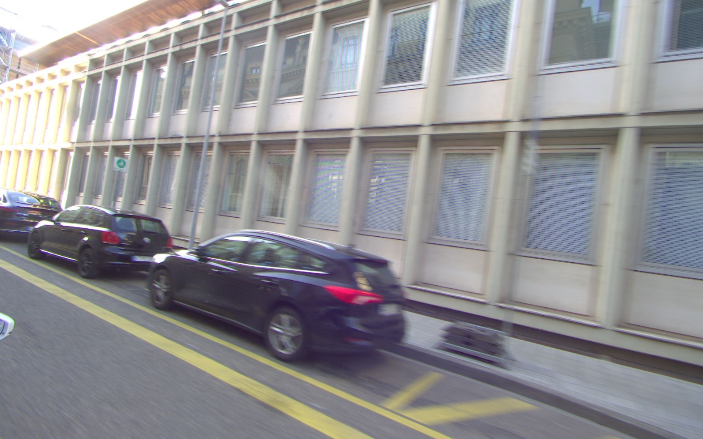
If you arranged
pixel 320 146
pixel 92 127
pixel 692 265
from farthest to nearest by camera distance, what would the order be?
1. pixel 92 127
2. pixel 320 146
3. pixel 692 265

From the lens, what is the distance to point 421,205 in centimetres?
854

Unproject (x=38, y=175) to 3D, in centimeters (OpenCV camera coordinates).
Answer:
(-1932, -318, 2223)

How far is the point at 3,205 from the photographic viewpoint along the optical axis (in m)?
10.3

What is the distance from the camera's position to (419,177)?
848 centimetres

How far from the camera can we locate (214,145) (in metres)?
12.7

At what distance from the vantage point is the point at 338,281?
13.9 feet

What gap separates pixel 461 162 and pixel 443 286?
278 centimetres

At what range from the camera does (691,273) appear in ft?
19.9

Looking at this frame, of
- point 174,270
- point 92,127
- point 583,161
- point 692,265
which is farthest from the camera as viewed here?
point 92,127

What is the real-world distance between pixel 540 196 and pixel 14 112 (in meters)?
33.9

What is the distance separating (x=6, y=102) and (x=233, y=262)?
33333 mm

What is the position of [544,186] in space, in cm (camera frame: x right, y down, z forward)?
(393, -85, 743)

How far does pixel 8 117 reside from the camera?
82.9 ft

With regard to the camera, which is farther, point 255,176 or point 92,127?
point 92,127

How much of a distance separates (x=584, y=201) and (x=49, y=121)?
2678 centimetres

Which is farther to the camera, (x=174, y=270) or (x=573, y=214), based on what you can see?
(x=573, y=214)

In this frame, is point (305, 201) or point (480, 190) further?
point (305, 201)

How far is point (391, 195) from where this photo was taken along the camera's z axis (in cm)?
927

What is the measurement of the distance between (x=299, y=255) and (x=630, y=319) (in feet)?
19.9

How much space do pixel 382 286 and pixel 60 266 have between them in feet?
26.0

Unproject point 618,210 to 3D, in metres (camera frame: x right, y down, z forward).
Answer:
(4.71, -0.32, 6.41)

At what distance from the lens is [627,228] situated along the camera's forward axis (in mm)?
6503
